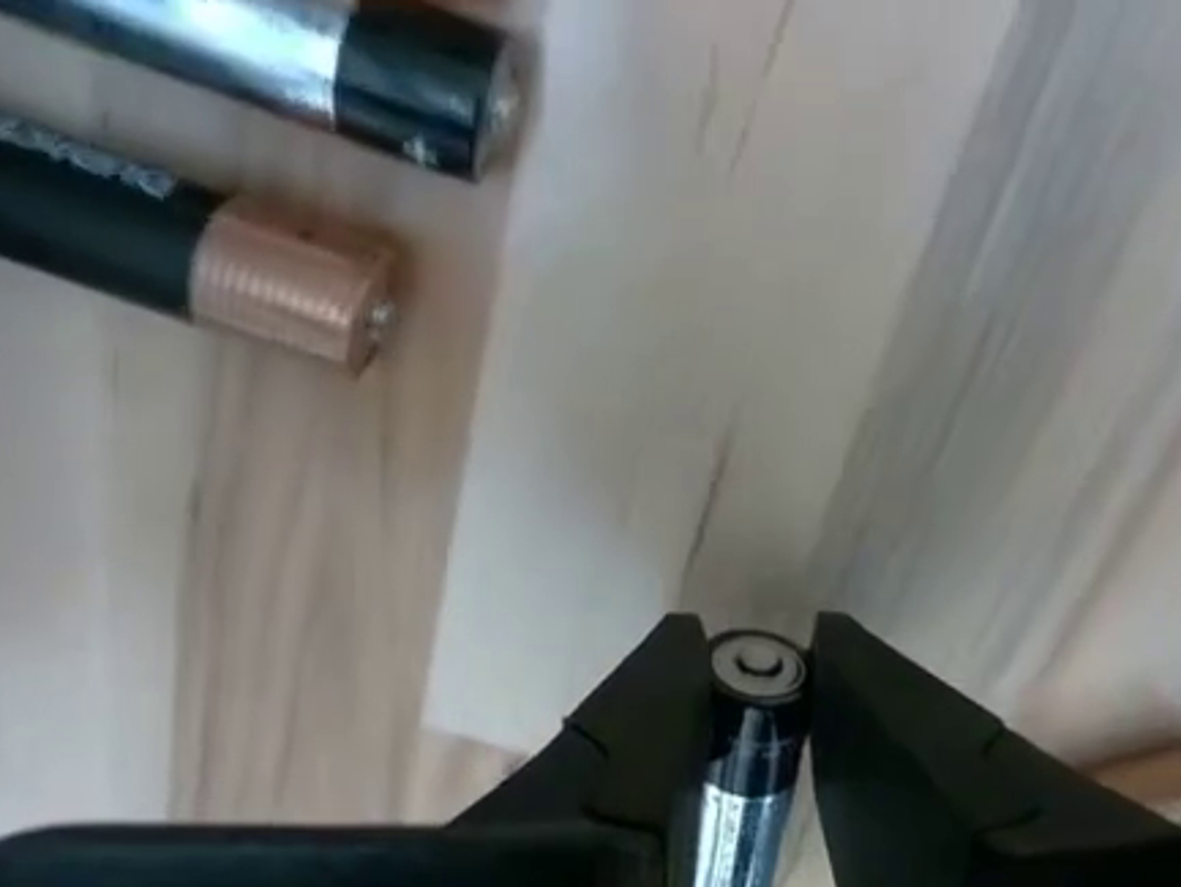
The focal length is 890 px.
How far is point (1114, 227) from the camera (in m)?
0.093
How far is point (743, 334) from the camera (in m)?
0.099
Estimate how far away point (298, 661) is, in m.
0.120
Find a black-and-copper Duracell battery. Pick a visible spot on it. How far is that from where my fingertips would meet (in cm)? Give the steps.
Where the fingertips would meet: at (756, 655), depth ≈ 11.0 cm
Black-and-copper Duracell battery: at (268, 274), depth ≈ 9.0 cm
Forward = object depth - fingertip depth = 9.0 - 11.0 = -2.0 cm
Right of the fingertips ≈ -5.2 cm
Down from the fingertips ≈ -4.2 cm
Distance = sqrt(forward^2 + right^2 + down^2) = sqrt((-2.0)^2 + (-5.2)^2 + (-4.2)^2) = 7.0 cm
